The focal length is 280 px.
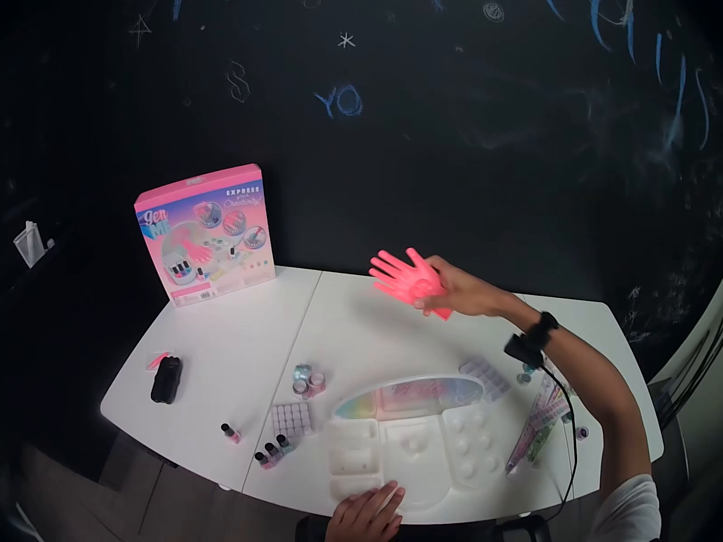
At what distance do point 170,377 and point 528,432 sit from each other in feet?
2.354

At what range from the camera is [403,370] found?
52.5 cm

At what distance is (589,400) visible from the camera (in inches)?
10.66

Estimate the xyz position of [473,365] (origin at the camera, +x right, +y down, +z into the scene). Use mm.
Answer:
(237, 198, 530)

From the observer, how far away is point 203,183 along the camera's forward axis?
1.683 feet

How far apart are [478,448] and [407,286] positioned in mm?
307

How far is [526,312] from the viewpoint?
0.352 metres

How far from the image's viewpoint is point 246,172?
0.549 m

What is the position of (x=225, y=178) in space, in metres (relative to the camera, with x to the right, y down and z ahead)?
(-0.296, -0.203, 0.531)

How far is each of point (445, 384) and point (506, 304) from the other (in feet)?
0.612

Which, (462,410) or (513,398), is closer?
(462,410)

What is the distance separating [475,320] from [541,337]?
256 millimetres

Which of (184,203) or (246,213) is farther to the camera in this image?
(246,213)

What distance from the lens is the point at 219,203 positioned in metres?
0.543

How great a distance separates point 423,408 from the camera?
42.3 centimetres

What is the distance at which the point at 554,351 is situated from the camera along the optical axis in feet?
0.990

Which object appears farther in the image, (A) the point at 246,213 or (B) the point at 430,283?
(A) the point at 246,213

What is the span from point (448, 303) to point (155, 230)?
0.609 meters

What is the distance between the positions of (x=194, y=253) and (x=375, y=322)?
455 millimetres

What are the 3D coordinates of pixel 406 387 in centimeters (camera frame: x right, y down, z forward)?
(7.9, 20.1, 44.6)

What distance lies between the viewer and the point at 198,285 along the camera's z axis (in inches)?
24.26
